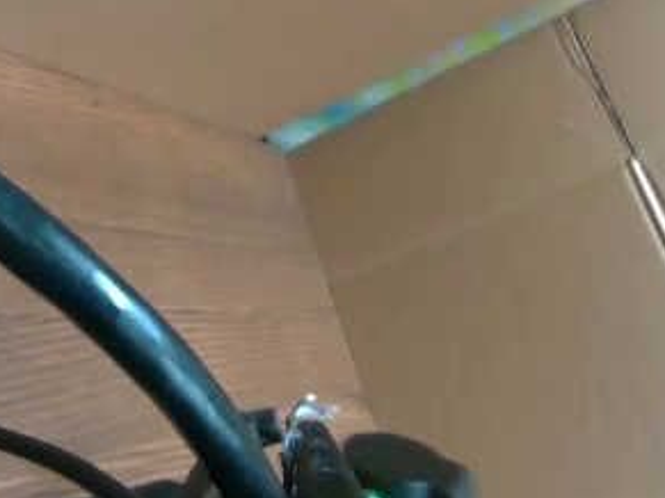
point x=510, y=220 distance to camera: 0.992 m
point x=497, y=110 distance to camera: 1.005 m
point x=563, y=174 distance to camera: 0.965 m
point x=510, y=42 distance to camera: 1.000 m
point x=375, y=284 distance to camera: 1.071 m
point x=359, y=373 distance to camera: 1.073 m
